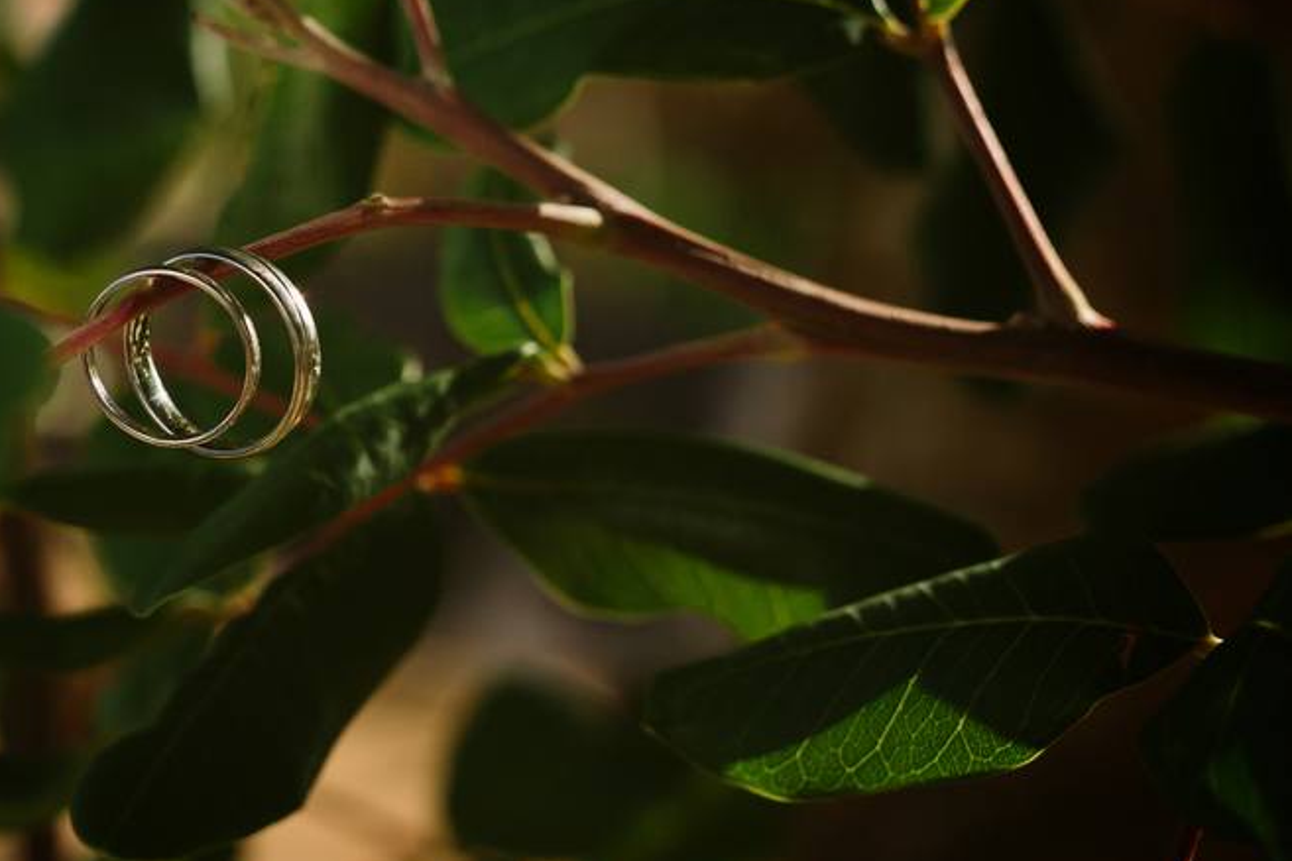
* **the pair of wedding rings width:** 24 mm
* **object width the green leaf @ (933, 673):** 21 mm
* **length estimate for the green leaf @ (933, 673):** 58 mm
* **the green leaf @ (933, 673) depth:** 286 mm
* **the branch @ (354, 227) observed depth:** 273 mm
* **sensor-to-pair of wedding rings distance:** 281 mm
